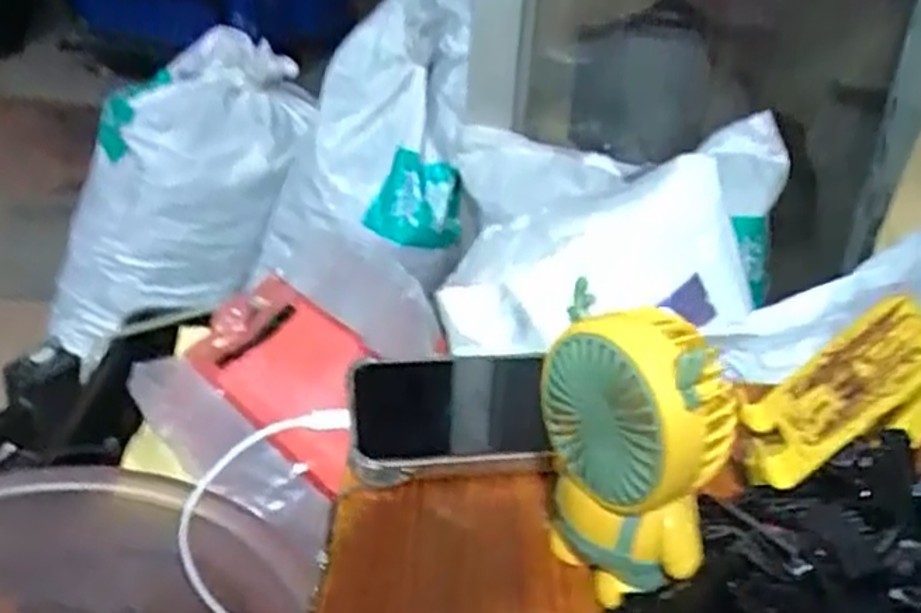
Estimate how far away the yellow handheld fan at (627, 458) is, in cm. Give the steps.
Opposite edges: (612, 311), (612, 608)
Actual size: about 10.7 cm
Size in the image = 608 - 311 = 297 px
Focal length: about 850 px
Distance = focal length * actual size / size in the image = 850 * 10.7 / 297 = 30.6 cm
